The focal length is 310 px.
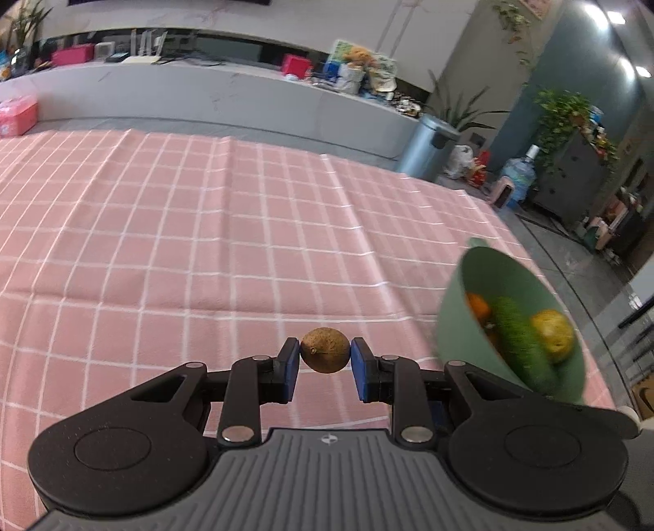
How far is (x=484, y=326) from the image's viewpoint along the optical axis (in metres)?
0.315

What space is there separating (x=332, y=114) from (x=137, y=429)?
1766 millimetres

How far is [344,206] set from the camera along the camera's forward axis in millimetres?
433

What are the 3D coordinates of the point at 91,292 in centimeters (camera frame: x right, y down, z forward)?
(-20.7, 1.7, 20.8)

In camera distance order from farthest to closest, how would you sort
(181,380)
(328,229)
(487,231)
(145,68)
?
1. (145,68)
2. (487,231)
3. (328,229)
4. (181,380)

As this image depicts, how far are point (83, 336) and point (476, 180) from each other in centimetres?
249.7

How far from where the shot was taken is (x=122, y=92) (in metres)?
1.115

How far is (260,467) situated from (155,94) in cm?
174.6

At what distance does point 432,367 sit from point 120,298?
295 mm

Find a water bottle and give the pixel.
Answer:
(519, 175)

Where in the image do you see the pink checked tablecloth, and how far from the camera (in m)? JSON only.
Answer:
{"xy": [204, 244], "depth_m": 0.293}

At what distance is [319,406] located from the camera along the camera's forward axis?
22.2 cm

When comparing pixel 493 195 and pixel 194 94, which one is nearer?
pixel 194 94

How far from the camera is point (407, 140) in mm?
1752

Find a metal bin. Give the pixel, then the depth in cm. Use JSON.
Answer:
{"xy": [429, 147], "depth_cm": 146.8}

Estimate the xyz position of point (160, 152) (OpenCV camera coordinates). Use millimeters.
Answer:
(-250, -180, 381)

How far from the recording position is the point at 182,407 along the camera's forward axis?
6.8 cm

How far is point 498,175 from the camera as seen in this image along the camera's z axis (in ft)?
7.815

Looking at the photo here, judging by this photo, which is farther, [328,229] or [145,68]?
[145,68]

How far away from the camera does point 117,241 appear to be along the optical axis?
25.5 centimetres

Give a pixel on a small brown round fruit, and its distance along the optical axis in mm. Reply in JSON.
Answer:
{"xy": [325, 355], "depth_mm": 146}
